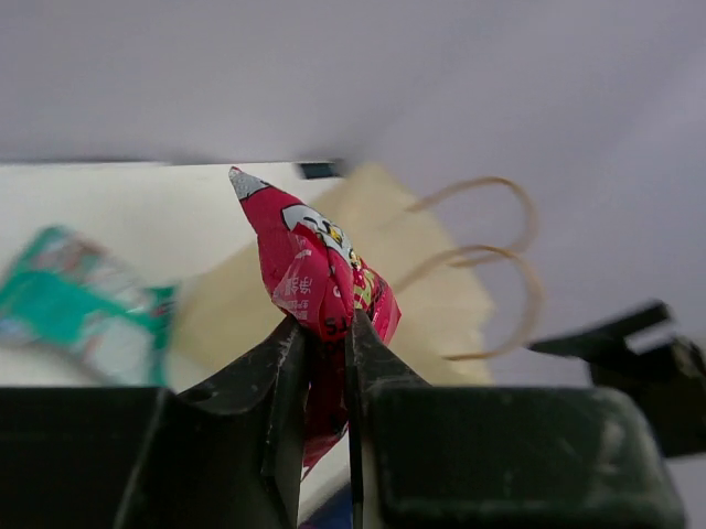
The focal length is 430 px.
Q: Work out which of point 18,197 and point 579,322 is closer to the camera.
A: Looks like point 18,197.
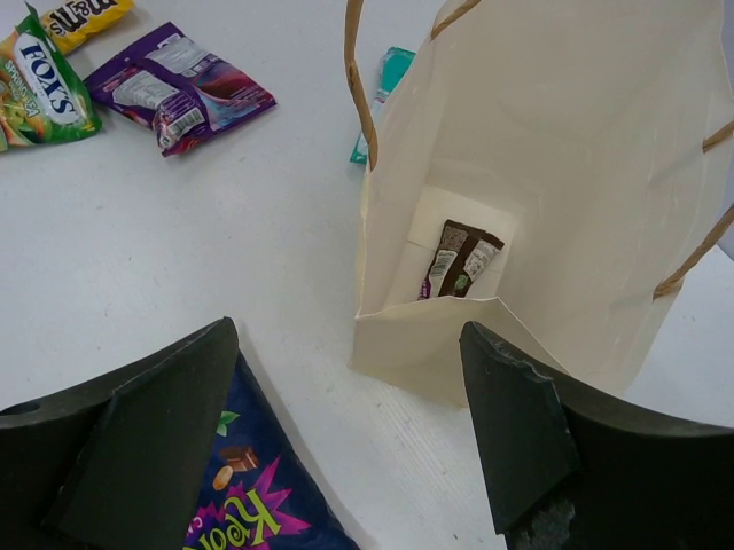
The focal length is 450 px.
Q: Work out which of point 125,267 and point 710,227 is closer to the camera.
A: Looks like point 710,227.
